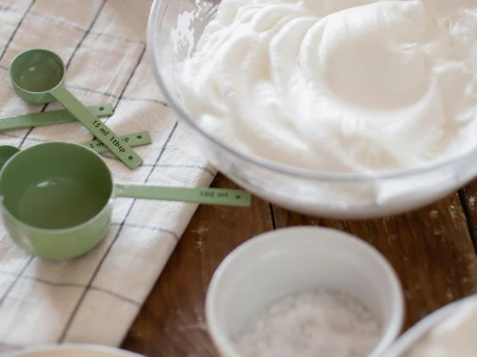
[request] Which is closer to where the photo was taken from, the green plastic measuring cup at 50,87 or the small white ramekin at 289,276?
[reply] The small white ramekin
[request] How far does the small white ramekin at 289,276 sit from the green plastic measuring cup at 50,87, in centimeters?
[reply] 18.6cm
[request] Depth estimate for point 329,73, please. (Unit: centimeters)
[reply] 63.0cm
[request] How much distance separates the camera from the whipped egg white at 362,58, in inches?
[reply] 24.8in
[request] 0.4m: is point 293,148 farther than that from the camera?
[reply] Yes
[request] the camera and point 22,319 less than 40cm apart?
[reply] No
